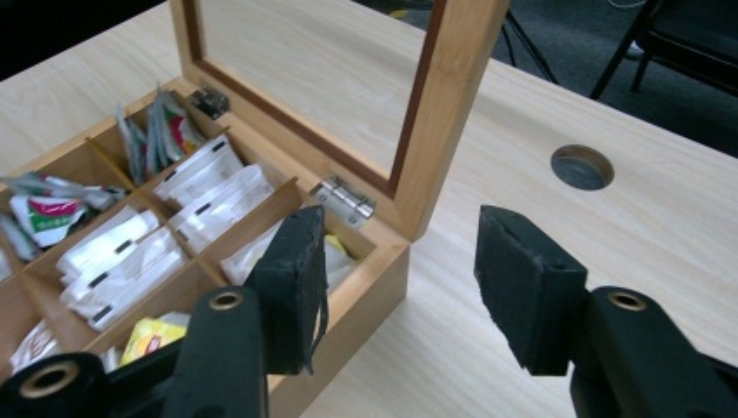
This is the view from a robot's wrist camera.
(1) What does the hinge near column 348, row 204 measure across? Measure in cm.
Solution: 1.8 centimetres
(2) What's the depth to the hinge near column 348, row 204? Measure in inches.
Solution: 8.5 inches
